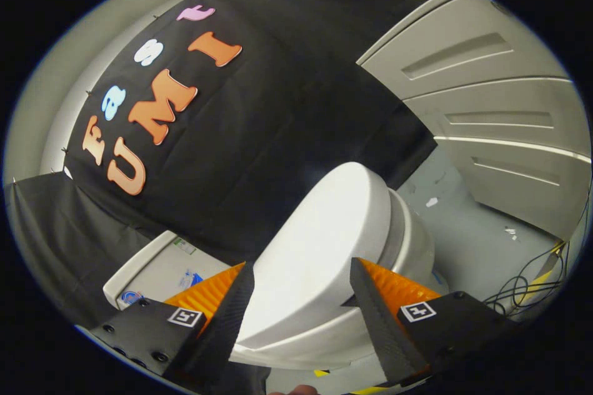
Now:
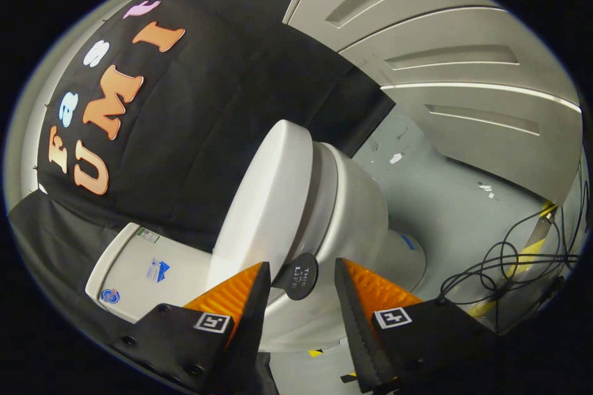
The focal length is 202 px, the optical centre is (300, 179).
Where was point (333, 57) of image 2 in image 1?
[384, 97]
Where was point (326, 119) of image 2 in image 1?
[370, 157]
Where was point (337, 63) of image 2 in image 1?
[385, 102]
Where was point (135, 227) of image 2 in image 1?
[172, 236]
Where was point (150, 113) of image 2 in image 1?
[199, 127]
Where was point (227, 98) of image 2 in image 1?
[279, 126]
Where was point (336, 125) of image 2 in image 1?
[378, 166]
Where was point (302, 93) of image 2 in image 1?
[350, 129]
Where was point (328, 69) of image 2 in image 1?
[377, 108]
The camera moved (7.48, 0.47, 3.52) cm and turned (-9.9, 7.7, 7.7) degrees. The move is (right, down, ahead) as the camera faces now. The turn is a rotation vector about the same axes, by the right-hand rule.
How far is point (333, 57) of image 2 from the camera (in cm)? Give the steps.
Same point in image 1: (384, 97)
Lens distortion: too large to triangulate
Depth by eye ≈ 93.8 cm
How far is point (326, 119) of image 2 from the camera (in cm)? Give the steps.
Same point in image 1: (370, 157)
Lens distortion: too large to triangulate
Depth by eye ≈ 111.1 cm
